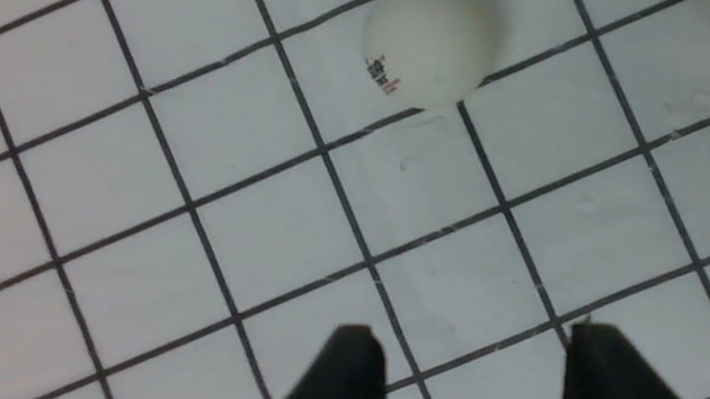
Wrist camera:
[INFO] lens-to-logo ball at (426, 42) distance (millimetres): 285
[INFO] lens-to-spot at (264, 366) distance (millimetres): 329
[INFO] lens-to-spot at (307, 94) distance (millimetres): 328
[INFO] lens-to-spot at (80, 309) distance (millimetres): 340
